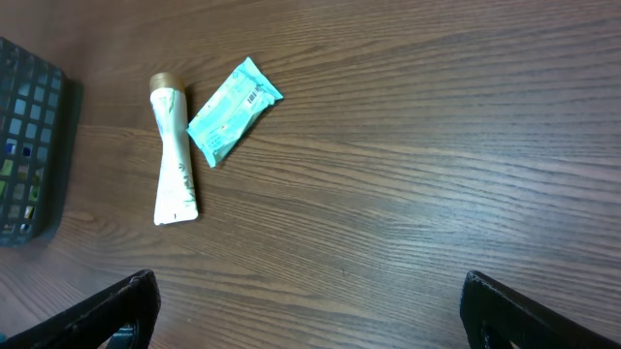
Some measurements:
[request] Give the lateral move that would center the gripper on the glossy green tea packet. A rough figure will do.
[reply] Left 79 millimeters.
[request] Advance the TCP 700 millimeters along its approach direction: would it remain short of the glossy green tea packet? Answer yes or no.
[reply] No.
